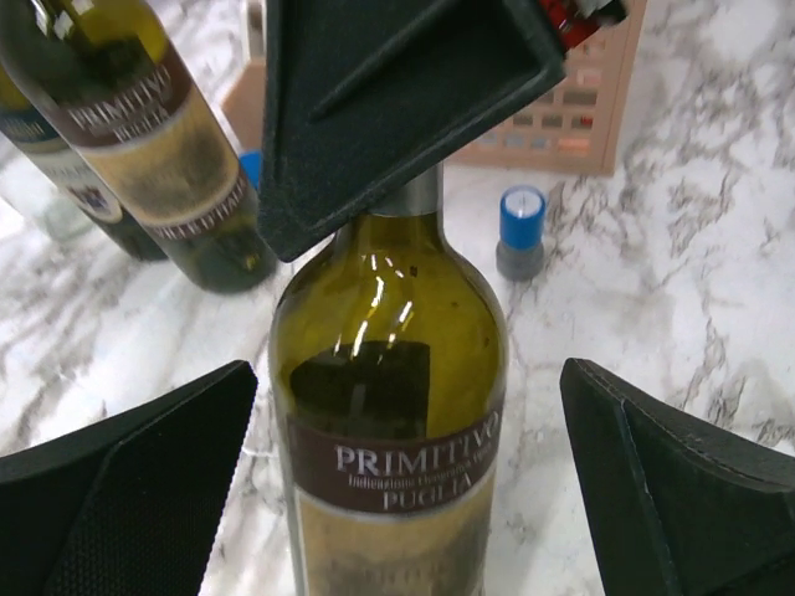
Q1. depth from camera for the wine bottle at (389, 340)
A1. Around 13.5 cm

